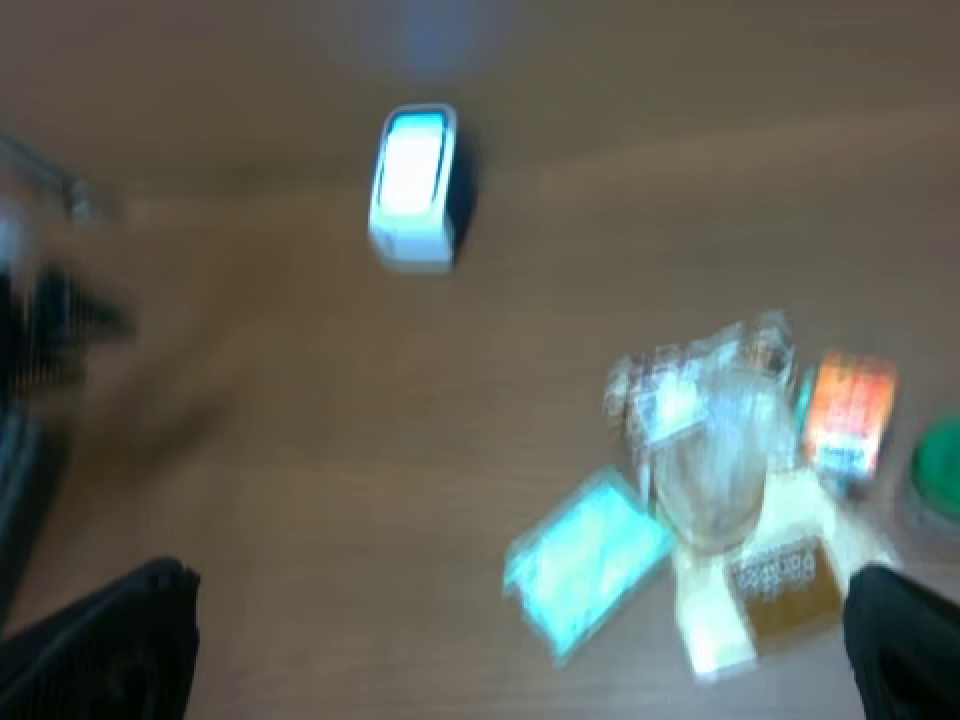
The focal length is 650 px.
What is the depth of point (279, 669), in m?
0.552
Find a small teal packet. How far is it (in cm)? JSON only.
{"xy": [579, 561], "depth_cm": 51.1}
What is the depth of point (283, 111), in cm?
81.1
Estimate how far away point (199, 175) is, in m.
0.912
